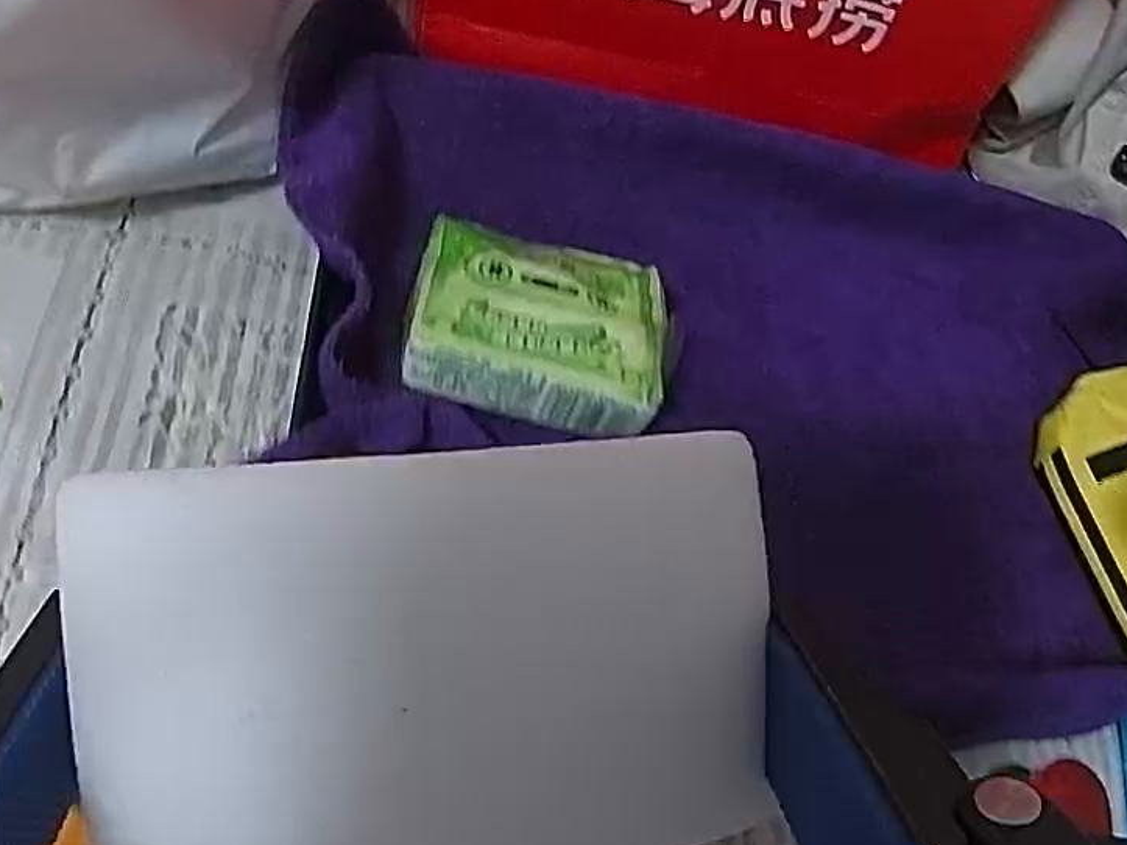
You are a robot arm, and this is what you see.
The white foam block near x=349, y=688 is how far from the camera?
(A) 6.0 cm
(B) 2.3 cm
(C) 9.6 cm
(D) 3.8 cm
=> C
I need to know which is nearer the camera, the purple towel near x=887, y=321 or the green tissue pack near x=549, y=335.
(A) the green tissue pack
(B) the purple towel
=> A
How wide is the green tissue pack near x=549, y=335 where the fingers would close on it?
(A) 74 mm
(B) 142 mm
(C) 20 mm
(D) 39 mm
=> A
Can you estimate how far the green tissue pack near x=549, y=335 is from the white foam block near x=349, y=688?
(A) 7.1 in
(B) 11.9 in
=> A
